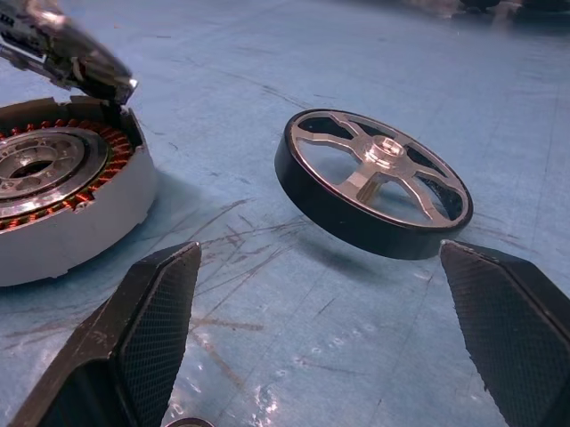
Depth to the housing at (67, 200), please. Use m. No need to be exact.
0.13 m or so.
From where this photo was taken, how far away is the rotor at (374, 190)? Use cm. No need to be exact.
Approximately 14 cm.
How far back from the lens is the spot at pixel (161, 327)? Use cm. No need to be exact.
Roughly 7 cm from the viewpoint.
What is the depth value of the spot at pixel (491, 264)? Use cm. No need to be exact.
8 cm.
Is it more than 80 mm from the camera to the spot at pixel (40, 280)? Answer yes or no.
Yes
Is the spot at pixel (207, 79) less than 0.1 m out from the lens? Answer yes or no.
No
